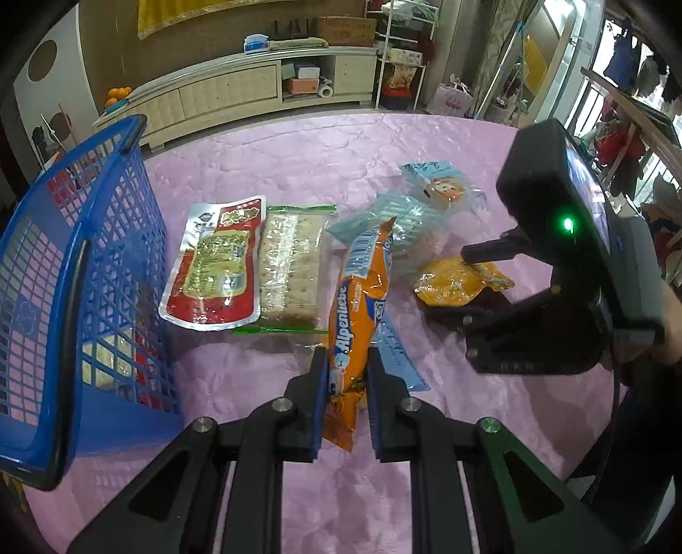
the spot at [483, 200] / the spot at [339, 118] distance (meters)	0.278
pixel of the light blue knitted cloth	No light blue knitted cloth in this image
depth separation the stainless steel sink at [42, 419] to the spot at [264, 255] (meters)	No stainless steel sink visible
